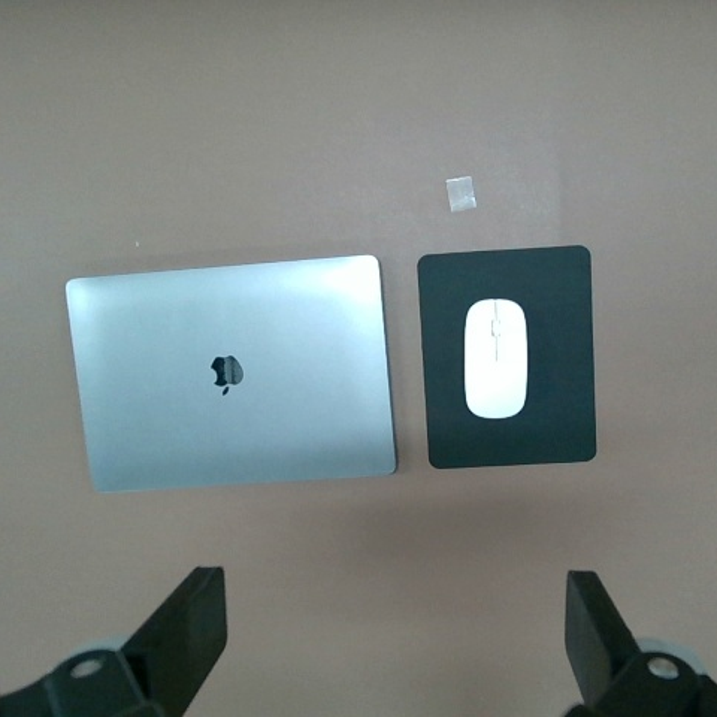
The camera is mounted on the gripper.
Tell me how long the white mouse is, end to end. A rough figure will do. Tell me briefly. Looks like 115 millimetres.
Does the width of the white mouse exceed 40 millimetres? Yes
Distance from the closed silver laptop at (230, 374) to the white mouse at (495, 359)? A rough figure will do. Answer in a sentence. I'd say 254 millimetres.
